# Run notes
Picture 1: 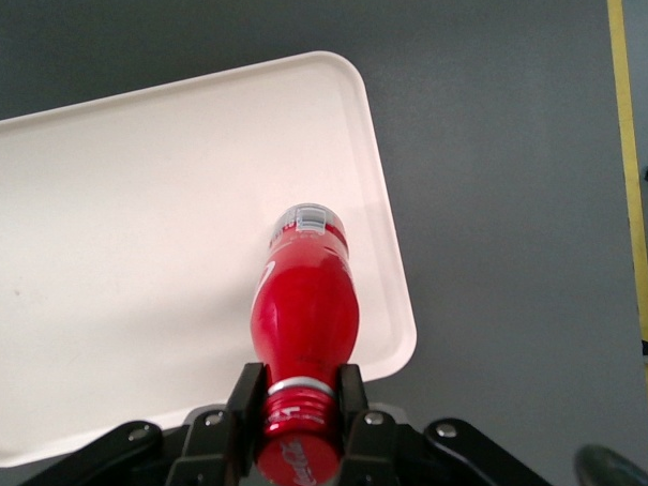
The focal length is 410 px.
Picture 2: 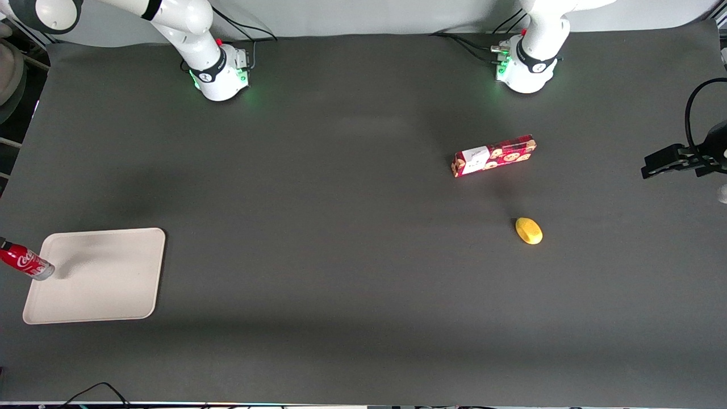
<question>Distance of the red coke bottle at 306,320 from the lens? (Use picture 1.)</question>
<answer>6.0 in</answer>
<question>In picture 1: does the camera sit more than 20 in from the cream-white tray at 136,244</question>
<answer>no</answer>
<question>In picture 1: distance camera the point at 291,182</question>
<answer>13.1 in</answer>
